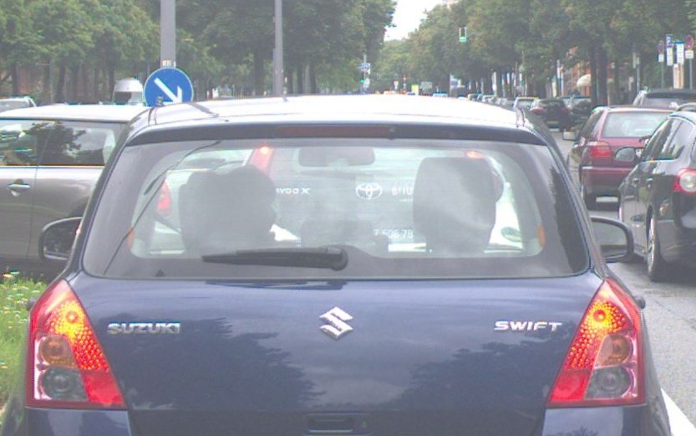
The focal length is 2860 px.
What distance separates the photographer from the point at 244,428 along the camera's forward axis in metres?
6.75

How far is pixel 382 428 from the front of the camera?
22.1ft

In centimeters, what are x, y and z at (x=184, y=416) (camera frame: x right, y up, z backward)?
(-39, -47, -681)

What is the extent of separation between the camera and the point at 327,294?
6.77 meters

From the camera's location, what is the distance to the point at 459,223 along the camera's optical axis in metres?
7.01

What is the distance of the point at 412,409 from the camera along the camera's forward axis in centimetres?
672

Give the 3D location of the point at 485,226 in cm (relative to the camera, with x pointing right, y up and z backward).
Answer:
(35, -2, -719)

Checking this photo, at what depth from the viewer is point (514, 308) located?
6.78 meters

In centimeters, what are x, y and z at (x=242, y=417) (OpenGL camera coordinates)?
(-25, -46, -673)

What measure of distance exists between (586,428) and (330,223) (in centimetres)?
78

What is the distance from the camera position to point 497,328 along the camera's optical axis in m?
6.82

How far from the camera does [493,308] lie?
6775 mm

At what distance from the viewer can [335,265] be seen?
717cm

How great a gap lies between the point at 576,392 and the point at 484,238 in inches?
20.0
